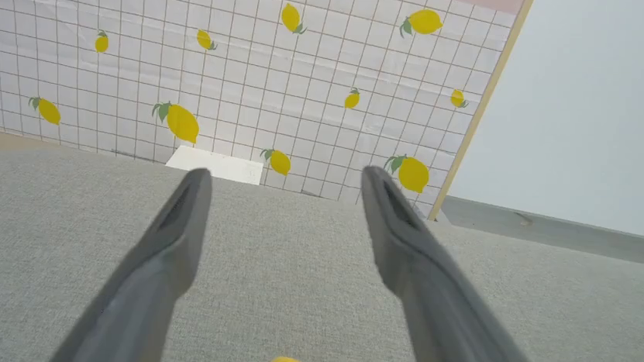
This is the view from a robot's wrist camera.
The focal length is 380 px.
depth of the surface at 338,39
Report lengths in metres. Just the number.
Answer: 0.841
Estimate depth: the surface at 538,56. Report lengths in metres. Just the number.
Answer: 1.071
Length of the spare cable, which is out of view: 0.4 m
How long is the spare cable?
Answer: The spare cable is 0.4 m long.
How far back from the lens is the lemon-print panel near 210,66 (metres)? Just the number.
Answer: 0.850
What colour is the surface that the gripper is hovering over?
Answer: The surface is grey.
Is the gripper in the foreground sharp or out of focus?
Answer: Out of focus
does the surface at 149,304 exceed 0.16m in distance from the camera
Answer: No
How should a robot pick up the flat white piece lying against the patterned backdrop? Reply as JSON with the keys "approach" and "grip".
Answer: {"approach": "come in slowly from above, keeping clear of the backdrop", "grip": "pinch an exposed edge gently"}
